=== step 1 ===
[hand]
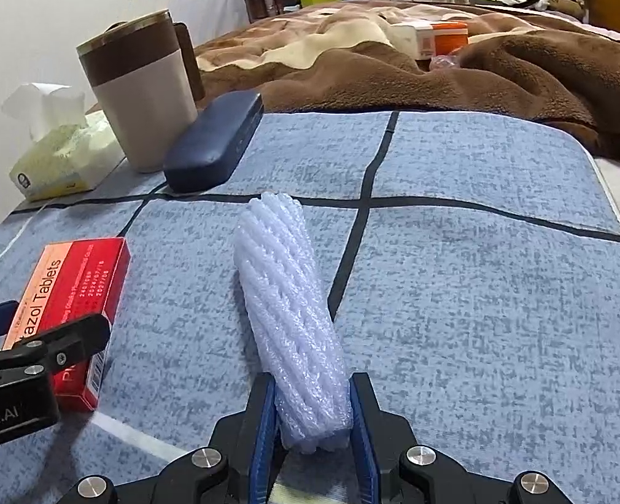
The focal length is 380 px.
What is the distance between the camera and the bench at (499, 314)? 139 millimeters
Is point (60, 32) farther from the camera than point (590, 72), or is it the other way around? Point (60, 32)
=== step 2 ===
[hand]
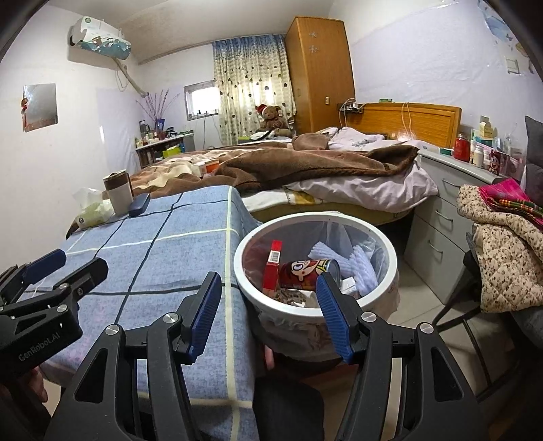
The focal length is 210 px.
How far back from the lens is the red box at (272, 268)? 262 millimeters
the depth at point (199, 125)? 2559 millimeters
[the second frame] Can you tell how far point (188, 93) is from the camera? 2345 millimeters
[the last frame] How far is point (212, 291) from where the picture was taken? 102 millimeters
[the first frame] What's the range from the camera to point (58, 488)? 109 millimeters
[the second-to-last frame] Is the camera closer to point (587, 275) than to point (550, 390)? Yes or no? No
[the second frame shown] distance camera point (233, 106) 2433 millimeters
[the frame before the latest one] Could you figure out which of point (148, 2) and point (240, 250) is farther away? Point (148, 2)
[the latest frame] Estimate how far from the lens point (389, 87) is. 1216 millimeters
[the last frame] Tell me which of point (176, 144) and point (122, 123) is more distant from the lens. Point (176, 144)
